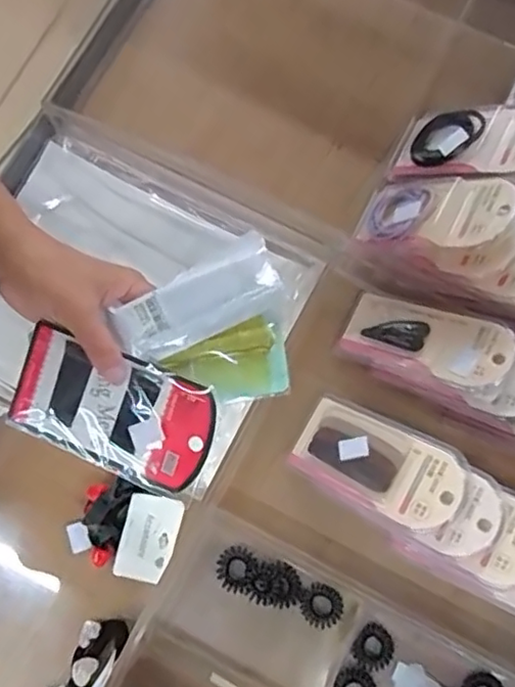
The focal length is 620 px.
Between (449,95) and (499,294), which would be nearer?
(499,294)

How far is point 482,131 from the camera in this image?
1.704 ft

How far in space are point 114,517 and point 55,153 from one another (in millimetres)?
324

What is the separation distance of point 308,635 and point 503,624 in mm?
156

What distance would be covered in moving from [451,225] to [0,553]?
44.8 cm

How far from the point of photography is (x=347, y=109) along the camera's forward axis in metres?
0.592

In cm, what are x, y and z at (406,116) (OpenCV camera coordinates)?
(14.3, -21.6, 60.2)

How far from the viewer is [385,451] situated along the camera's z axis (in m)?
0.464

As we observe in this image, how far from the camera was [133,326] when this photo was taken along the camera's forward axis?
39.9 cm

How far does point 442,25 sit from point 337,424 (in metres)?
0.410

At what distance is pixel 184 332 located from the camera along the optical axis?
39.5 cm

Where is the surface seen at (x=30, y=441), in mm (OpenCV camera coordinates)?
(-192, 85, 522)

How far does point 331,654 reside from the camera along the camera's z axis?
1.550 feet

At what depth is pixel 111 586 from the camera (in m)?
0.498

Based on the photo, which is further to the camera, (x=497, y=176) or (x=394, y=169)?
(x=394, y=169)

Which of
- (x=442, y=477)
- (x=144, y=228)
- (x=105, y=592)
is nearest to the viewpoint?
(x=442, y=477)

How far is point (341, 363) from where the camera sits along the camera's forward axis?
1.784 feet

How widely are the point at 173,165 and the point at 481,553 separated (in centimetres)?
39.3

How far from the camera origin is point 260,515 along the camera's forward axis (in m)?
0.508

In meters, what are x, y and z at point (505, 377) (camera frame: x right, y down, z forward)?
(0.189, 0.028, 0.465)

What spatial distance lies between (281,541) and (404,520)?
10.6 cm

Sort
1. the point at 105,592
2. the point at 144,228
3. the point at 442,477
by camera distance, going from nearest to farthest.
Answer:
the point at 442,477
the point at 105,592
the point at 144,228

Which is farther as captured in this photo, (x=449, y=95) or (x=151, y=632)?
(x=449, y=95)
